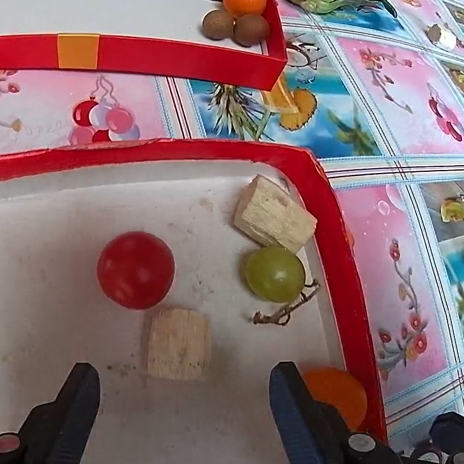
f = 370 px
Say someone nudges the shiny red tomato at 136,265 straight away from the middle of the picture. Would it slide right or left? Left.
If the robot must leave behind whichever item appears nearer the top of the photo, which of the rough beige cut chunk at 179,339 or the shiny red tomato at 136,265 does it take? The rough beige cut chunk.
Would the shiny red tomato at 136,265 sit on the right once the photo is rotated through 180 degrees? Yes.
A scan reads the image's pixels row by row starting from the top. Which does it reach first, the rough beige cut chunk or the shiny red tomato at 136,265? The shiny red tomato.
